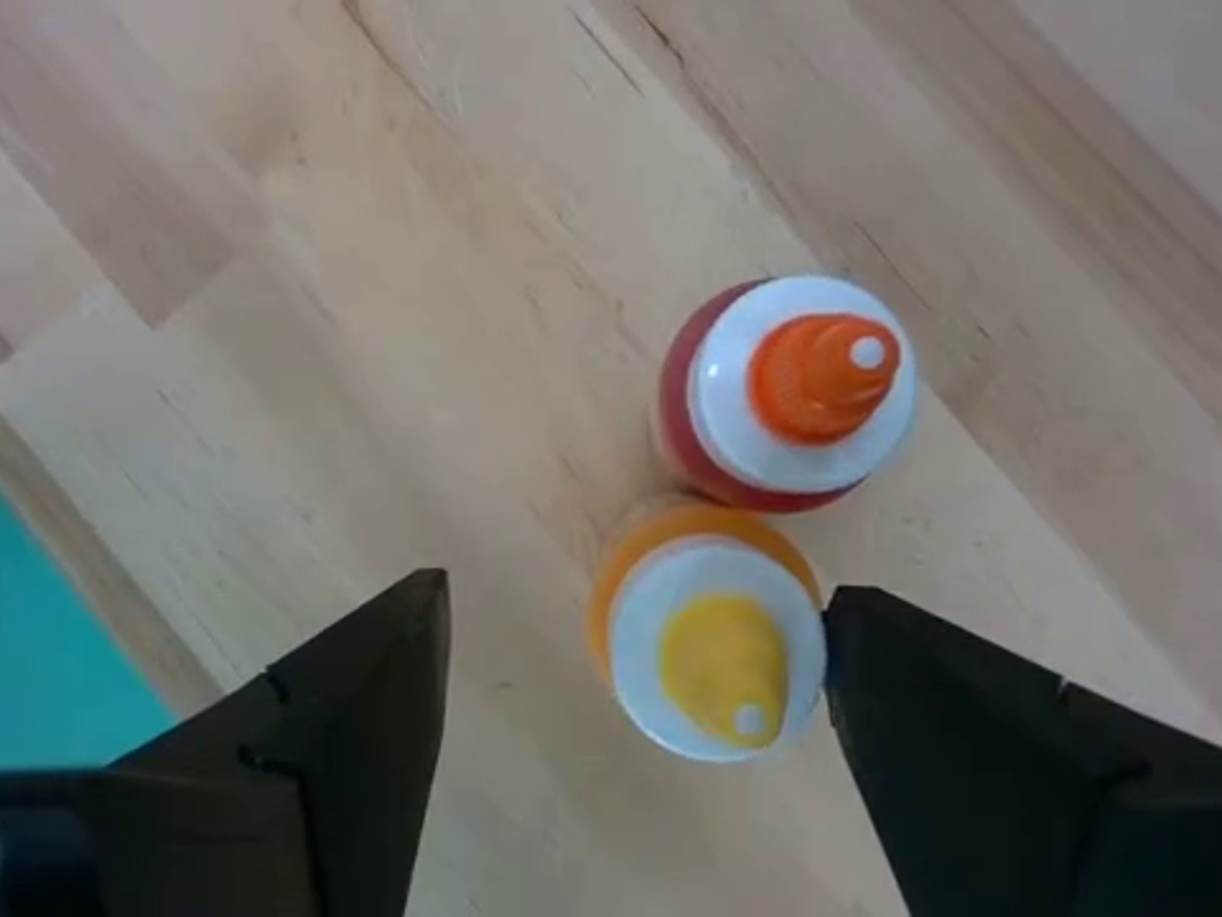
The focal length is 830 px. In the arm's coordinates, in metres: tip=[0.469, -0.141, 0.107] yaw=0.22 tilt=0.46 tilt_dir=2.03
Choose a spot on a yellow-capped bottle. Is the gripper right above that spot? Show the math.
Yellow-capped bottle: at (706, 653)
Where the gripper would land: (646, 610)
Gap right in the picture ≈ 0.007 m
Gap up in the picture ≈ -0.004 m
Picture right, in the arm's axes = (cos(yaw), sin(yaw)) = (cos(0.22), sin(0.22)) = (0.976, 0.218)
Picture up, in the arm's axes = (-sin(yaw), cos(yaw)) = (-0.218, 0.976)
Move = gap right × picture right + gap up × picture up = 0.007 × (0.976, 0.218) + (-0.004) × (-0.218, 0.976) = (0.008, -0.002) m
Target = tip + move = (0.469, -0.141) + (0.008, -0.002) = (0.477, -0.143) m
Distance to move = √(0.008² + (-0.002)²) = 0.008 m
Lined up (within 0.02 m)? 0.008 < 0.02, so yes
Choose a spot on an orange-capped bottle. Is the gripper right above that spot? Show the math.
Orange-capped bottle: at (787, 390)
Where the gripper would land: (646, 610)
Gap right in the picture ≈ 0.017 m
Gap up in the picture ≈ 0.026 m
Picture right, in the arm's axes = (cos(yaw), sin(yaw)) = (cos(0.22), sin(0.22)) = (0.976, 0.218)
Picture up, in the arm's axes = (-sin(yaw), cos(yaw)) = (-0.218, 0.976)
Move = gap right × picture right + gap up × picture up = 0.017 × (0.976, 0.218) + 0.026 × (-0.218, 0.976) = (0.011, 0.029) m
Target = tip + move = (0.469, -0.141) + (0.011, 0.029) = (0.480, -0.112) m
Distance to move = √(0.011² + 0.029²) = 0.031 m
Lined up (within 0.02 m)? 0.031 ≥ 0.02, so no
